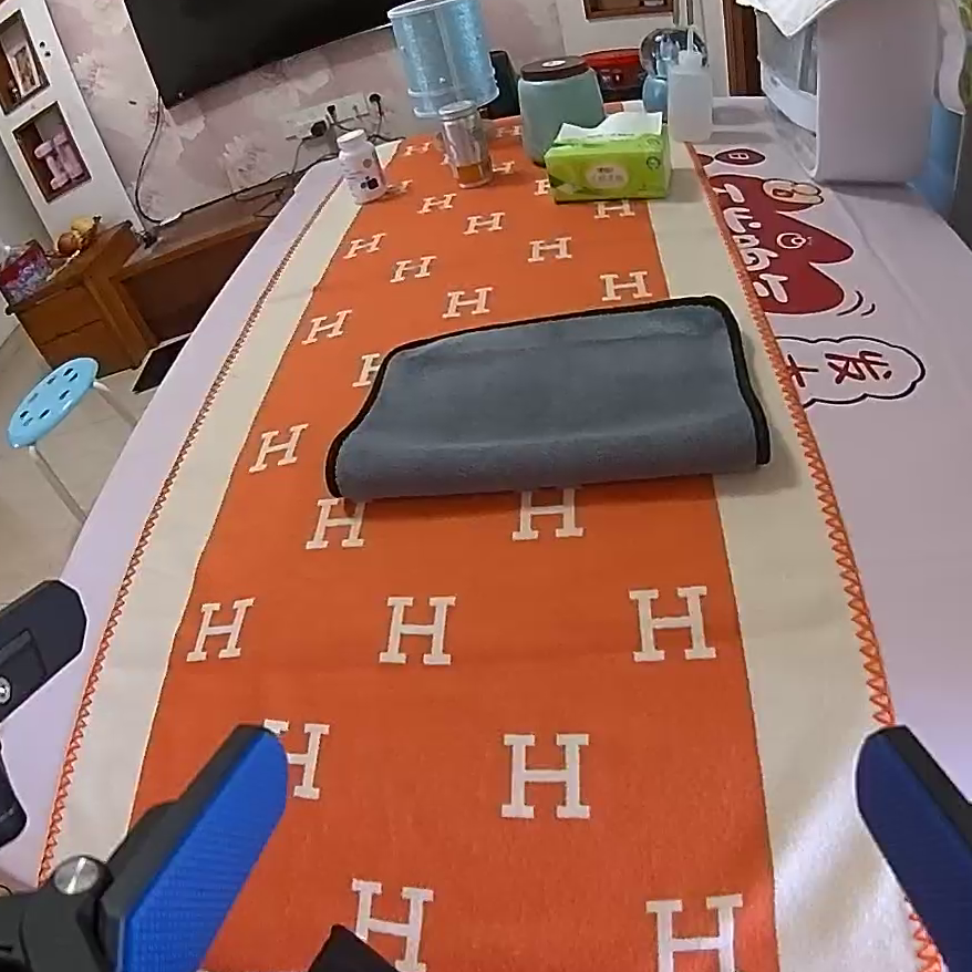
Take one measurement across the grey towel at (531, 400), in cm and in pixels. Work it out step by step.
Real size ≈ 29.3 cm
Endpoints: (358, 416), (750, 381)
Apparent size = sqrt((750 - 358)^2 + (416 - 381)^2) = 394 px
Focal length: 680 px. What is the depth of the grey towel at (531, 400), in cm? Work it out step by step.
Depth = focal length * real size / apparent size = 680 * 29.3 / 394 = 50.6 cm
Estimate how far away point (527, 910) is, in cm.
28.4
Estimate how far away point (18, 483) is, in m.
1.920
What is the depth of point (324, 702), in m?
0.369
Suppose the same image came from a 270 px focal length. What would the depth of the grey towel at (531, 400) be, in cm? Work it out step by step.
Depth = focal length * real size / apparent size = 270 * 29.3 / 394 = 20.1 cm
